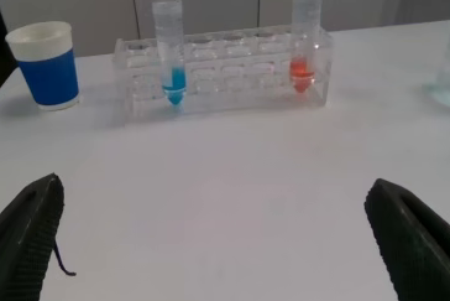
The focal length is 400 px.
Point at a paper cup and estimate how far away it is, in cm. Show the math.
Position in the image: (40, 42)
Opposite edges: (37, 24), (48, 109)
Apparent size = √((48 − 37)² + (109 − 24)²) = 86 px
Real size ≈ 10.4 cm
Distance from the camera = focal length × real size ÷ apparent size = 400 × 10.4 ÷ 86 = 48.4 cm
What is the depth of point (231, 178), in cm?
37.2
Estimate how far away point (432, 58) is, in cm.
53.2
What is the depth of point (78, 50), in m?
1.269
